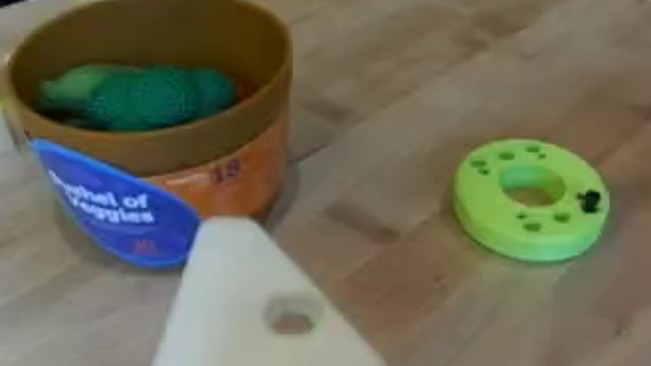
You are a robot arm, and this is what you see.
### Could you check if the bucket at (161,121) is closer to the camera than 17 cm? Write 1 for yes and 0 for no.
0

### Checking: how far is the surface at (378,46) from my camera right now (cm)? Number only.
56.1

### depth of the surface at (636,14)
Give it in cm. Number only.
60.2

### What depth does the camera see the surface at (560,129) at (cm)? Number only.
48.1

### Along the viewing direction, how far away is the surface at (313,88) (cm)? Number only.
51.8

